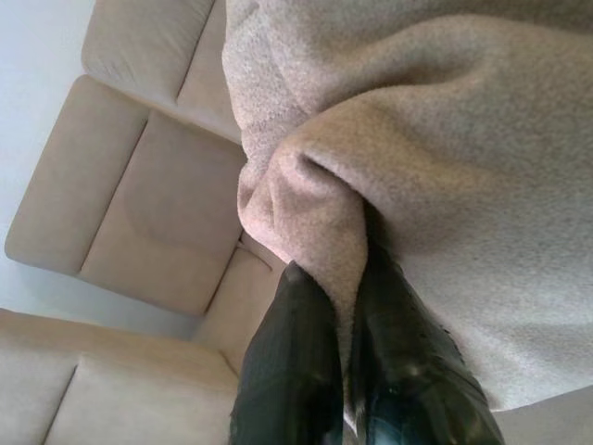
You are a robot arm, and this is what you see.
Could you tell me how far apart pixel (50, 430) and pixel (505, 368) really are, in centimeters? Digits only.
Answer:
104.5
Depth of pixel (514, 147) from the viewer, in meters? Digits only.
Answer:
0.062
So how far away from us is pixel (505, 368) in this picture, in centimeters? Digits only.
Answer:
11.2
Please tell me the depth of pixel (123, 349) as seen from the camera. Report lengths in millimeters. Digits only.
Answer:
879
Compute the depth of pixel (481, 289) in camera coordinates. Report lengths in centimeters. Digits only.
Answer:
8.5
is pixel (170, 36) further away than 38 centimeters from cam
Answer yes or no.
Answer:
yes
